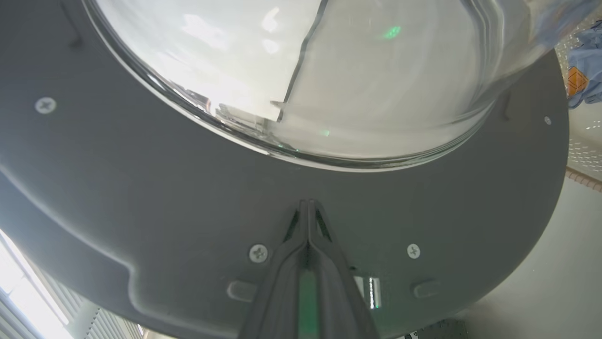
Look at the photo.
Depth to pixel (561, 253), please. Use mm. approximately 373 mm
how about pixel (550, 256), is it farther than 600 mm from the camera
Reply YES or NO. NO
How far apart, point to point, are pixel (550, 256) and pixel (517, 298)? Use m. approximately 0.106 m
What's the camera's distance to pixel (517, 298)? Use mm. approximately 429 mm
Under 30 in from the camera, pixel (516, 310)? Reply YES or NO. YES
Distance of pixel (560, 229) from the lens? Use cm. approximately 37.6 cm
